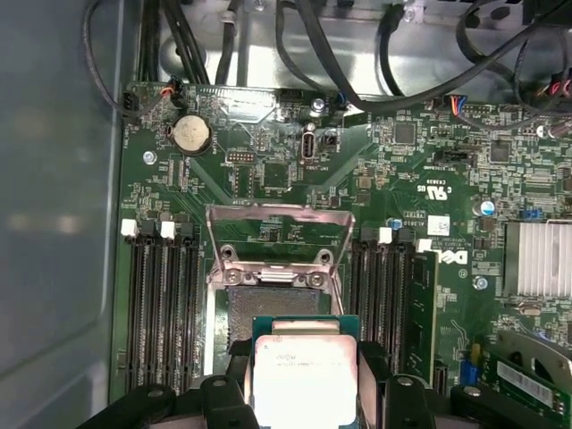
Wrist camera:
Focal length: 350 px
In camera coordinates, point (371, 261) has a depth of 20.3 cm.
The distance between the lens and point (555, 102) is 20.6 cm.
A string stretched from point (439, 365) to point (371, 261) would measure 7.1 cm.
